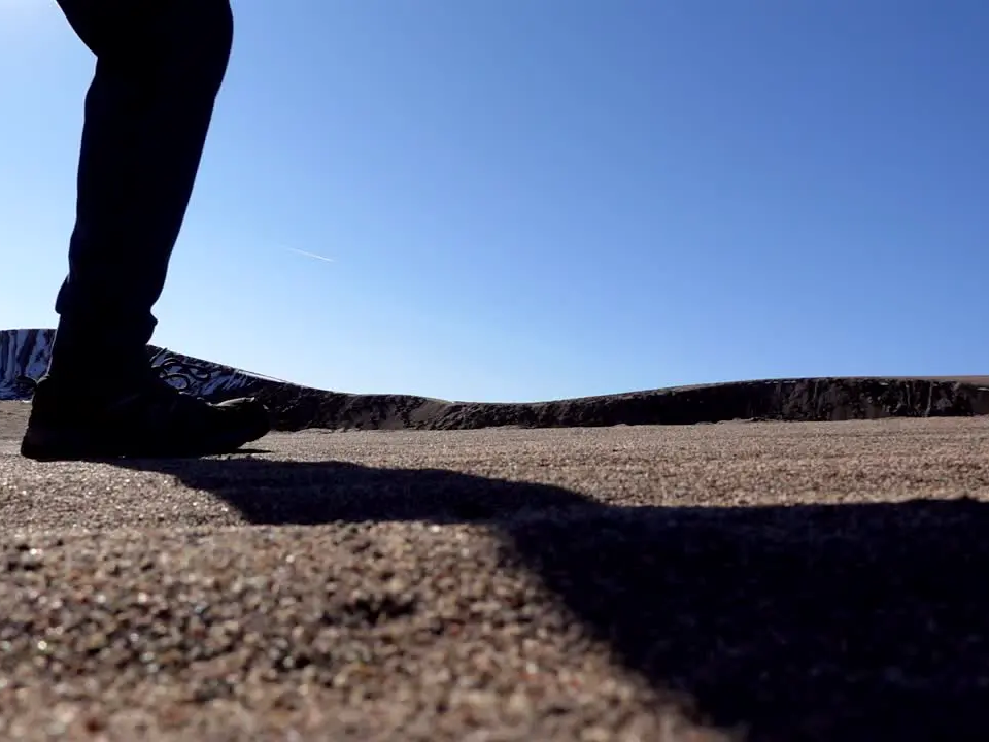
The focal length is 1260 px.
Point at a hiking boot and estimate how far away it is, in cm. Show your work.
Location: (136, 424)
Edge pixels: (28, 424), (268, 424)
Span in pixels = 268 - 28 = 240 px
Actual span: about 28.9 cm
Distance from the camera = focal length * actual span / span in pixels = 1260 * 28.9 / 240 = 151.7 cm
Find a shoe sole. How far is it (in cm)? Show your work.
Location: (123, 449)
Edge pixels: (20, 446), (268, 431)
Span in pixels = sqrt((268 - 20)^2 + (446 - 431)^2) = 248 px
Actual span: about 29.6 cm
Distance from the camera = focal length * actual span / span in pixels = 1260 * 29.6 / 248 = 150.4 cm
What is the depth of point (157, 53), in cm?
145.0
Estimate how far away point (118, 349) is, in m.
1.513
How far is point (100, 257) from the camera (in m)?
1.485
